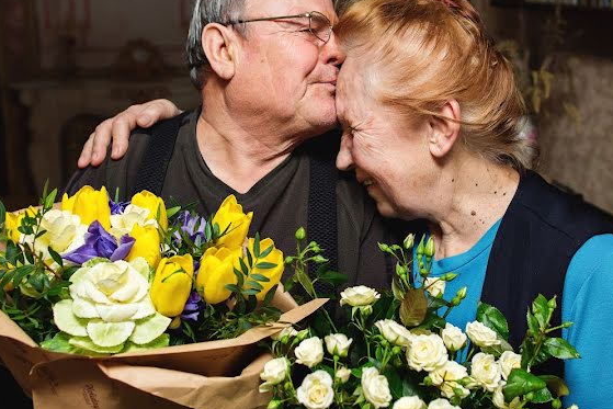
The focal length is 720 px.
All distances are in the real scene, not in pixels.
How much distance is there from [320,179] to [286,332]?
0.63m

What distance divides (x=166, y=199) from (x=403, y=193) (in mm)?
512

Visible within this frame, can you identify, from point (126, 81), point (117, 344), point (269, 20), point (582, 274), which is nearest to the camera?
point (117, 344)

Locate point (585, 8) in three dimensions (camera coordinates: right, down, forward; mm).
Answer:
(1287, -907, 3307)

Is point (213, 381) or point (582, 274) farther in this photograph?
point (582, 274)

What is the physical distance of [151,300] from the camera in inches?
35.6

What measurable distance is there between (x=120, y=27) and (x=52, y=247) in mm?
5040

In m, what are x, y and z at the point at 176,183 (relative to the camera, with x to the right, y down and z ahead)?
(-0.28, -0.04, 1.55)

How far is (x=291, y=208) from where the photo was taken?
4.92ft

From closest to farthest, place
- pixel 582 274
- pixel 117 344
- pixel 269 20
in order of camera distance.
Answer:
pixel 117 344 → pixel 582 274 → pixel 269 20

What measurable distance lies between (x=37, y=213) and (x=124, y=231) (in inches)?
4.5

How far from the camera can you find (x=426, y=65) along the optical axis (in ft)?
3.98

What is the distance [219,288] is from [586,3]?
3.05m

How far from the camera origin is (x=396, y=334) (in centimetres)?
86

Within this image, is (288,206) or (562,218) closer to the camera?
(562,218)

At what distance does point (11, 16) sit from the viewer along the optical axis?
5.43m

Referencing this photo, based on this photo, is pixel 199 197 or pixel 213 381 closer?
pixel 213 381

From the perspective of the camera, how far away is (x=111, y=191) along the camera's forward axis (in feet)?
5.10

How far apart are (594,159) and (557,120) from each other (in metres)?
0.40

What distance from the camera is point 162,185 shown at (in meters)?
1.53

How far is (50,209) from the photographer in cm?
100

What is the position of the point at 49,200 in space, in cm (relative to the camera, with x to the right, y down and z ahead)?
(-34, -1, 97)

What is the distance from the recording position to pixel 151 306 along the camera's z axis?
2.94 feet
